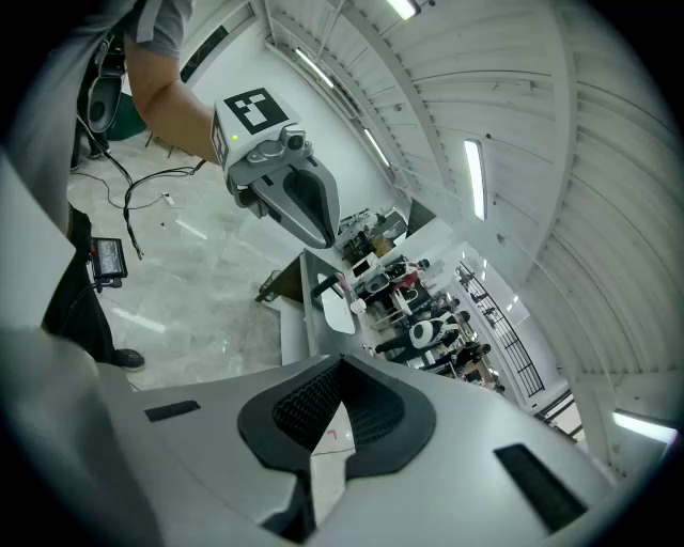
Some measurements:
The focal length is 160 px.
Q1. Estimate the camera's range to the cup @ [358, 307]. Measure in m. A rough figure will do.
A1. ~1.12 m

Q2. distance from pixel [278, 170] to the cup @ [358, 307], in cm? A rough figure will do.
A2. ~103 cm

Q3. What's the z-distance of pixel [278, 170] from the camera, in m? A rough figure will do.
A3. ~0.16 m

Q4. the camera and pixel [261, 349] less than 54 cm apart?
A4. no

